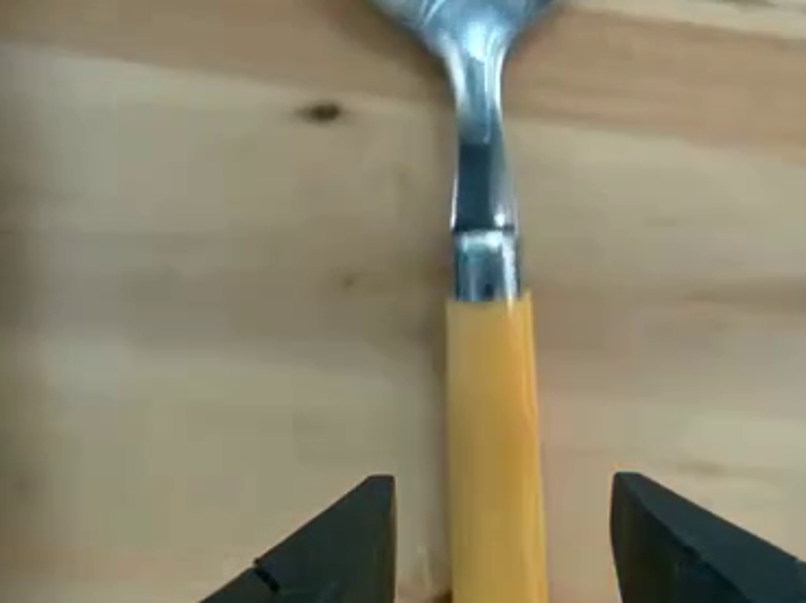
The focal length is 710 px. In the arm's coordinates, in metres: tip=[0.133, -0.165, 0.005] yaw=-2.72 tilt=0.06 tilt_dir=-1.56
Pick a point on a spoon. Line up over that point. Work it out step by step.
Spoon: pixel (492, 448)
Where the gripper would land: (508, 471)
Offset right in the picture ≈ -0.003 m
Offset up in the picture ≈ 0.003 m
Picture right, in the arm's axes = (cos(yaw), sin(yaw)) = (cos(-2.72), sin(-2.72)) = (-0.912, -0.409)
Picture up, in the arm's axes = (-sin(yaw), cos(yaw)) = (0.409, -0.912)
Move = offset right × picture right + offset up × picture up = -0.003 × (-0.912, -0.409) + 0.003 × (0.409, -0.912) = (0.004, -0.002) m
Target = tip + move = (0.133, -0.165) + (0.004, -0.002) = (0.137, -0.167) m
Distance to move = √(0.004² + (-0.002)²) = 0.004 m
Lined up before moving (within 0.02 m)? 0.004 < 0.02, so yes
